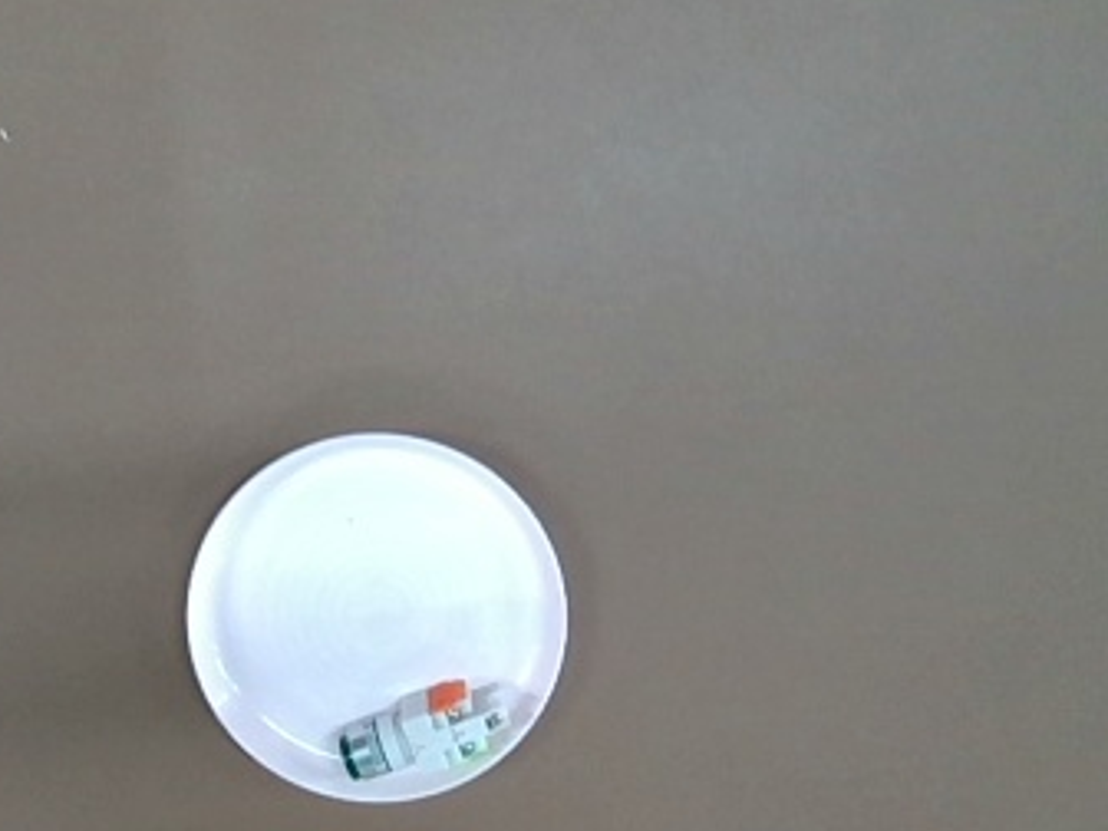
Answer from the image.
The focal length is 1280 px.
From the image, the width of the plate is estimated at 18.3 centimeters.
